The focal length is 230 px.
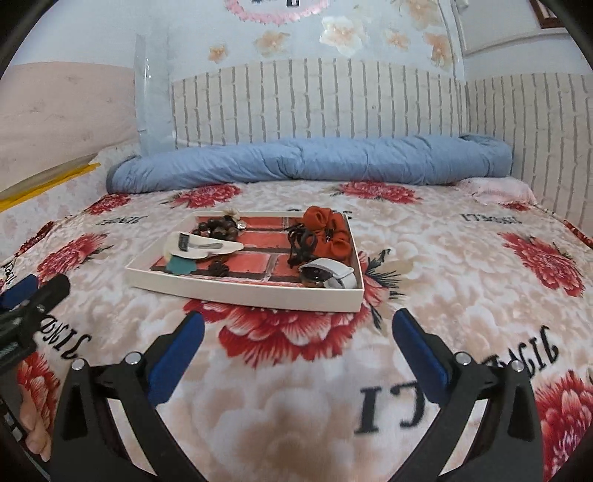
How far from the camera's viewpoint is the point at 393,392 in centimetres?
15.4

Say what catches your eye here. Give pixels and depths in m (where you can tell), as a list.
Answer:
- dark beaded bracelet [218, 229]
- rolled blue quilt [314, 160]: 0.802 m
- brick-pattern wall [334, 103]: 1.054 m
- flowered blanket [296, 407]: 0.150 m
- white strap [327, 276]
- orange-red scrunchie [330, 232]: 0.367 m

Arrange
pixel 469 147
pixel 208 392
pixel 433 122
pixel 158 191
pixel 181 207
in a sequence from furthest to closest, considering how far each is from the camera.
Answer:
pixel 433 122
pixel 158 191
pixel 469 147
pixel 181 207
pixel 208 392

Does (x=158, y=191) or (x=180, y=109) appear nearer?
(x=158, y=191)

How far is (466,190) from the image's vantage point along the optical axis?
699 millimetres

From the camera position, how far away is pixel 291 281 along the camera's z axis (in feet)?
0.99

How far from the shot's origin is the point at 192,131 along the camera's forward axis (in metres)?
1.15

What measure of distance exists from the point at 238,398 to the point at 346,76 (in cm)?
135.2

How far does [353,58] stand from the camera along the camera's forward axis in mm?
915

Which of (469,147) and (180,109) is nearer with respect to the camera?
(469,147)

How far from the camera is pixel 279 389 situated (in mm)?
167

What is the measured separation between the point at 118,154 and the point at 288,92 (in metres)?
1.01

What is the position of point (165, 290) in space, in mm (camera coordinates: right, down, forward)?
(-180, 64, 269)

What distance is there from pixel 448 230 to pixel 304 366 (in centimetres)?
41.8

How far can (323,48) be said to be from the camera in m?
0.90

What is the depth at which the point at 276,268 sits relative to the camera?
0.33 meters

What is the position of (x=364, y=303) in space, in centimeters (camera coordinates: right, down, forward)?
(8.3, 7.4, 26.4)

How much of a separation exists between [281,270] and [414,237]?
0.856 feet
